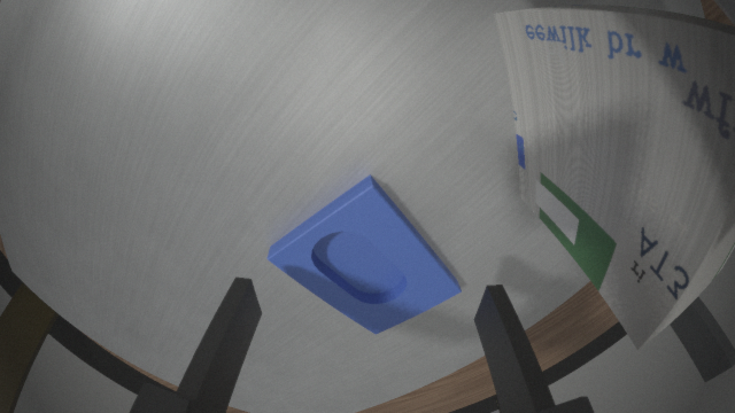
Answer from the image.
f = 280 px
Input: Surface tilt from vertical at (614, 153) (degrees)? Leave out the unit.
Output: 0
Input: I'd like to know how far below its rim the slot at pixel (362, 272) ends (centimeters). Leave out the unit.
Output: 0.7
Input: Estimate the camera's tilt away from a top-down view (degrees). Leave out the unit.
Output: 33
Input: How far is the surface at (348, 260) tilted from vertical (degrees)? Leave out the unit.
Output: 90
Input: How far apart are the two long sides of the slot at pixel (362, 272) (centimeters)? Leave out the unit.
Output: 2.7
